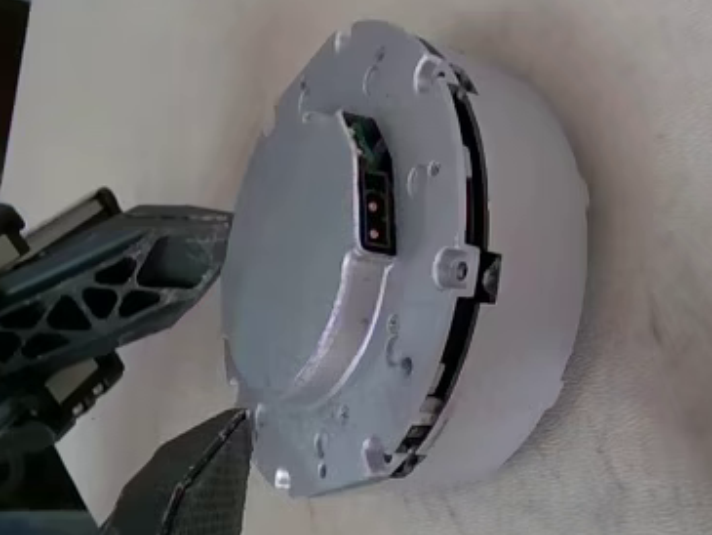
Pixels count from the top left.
Question: Checking: how far is pixel [486, 289] from my camera right now in cm?
Answer: 11.3 cm, roughly.

Question: farther from camera: pixel [453, 245] than pixel [207, 225]? True or false?
Answer: false

Question: What's the distance to pixel [141, 223] from the camera position in cm?
Answer: About 17.1 cm.

Question: Seen from the camera, which is farther off, pixel [469, 217] or pixel [318, 96]?
Answer: Pixel [318, 96], I'd say.

Question: Using depth, how far is pixel [568, 498] from pixel [141, 223] in cm?
Answer: ~10.6 cm

Question: How far are pixel [207, 225] and pixel [486, 289] from each other in cm?
Answer: Around 7.8 cm.

Question: Find the depth of pixel [568, 498]. Report lengths in cm.
Answer: Around 12.5 cm.

